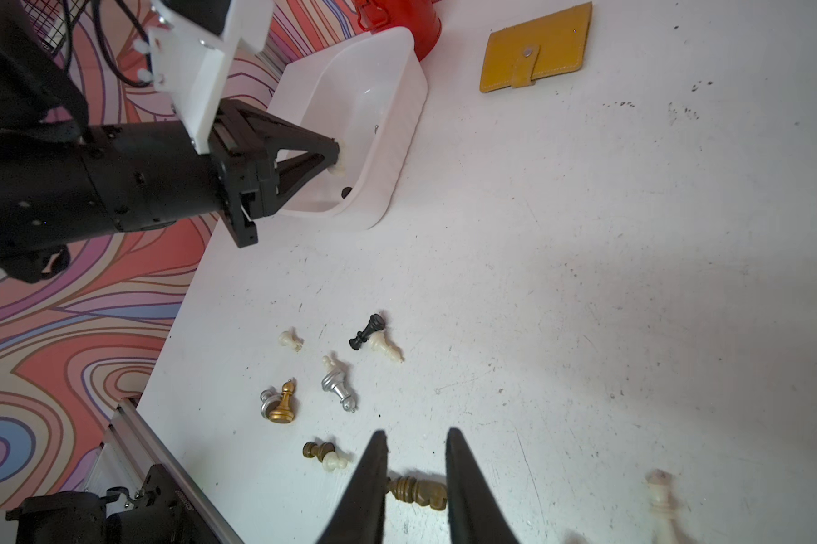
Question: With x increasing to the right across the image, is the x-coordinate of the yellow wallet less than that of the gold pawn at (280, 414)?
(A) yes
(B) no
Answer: B

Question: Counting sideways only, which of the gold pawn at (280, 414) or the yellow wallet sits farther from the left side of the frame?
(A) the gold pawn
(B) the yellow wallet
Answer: B

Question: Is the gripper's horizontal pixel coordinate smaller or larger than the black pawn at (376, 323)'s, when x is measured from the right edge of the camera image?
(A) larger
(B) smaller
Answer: B

